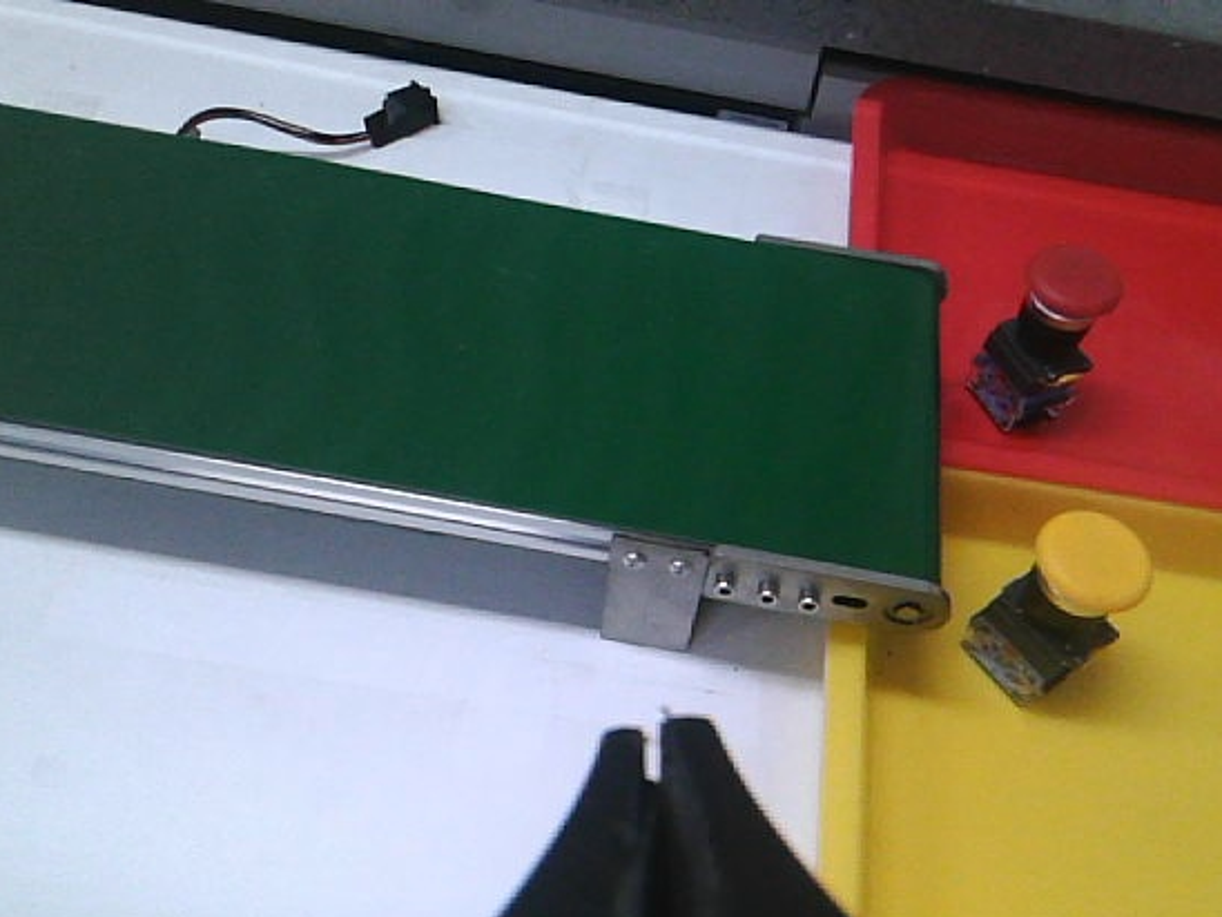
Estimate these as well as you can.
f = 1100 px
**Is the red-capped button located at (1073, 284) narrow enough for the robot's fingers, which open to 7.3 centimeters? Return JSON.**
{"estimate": true}

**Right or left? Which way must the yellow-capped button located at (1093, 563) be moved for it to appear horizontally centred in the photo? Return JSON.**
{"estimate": "left"}

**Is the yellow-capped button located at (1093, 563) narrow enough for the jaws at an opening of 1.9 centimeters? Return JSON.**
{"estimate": false}

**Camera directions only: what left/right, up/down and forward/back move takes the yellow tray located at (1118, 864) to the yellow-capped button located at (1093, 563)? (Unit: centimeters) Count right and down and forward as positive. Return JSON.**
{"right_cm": -1.6, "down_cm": -10.5, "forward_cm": -2.1}

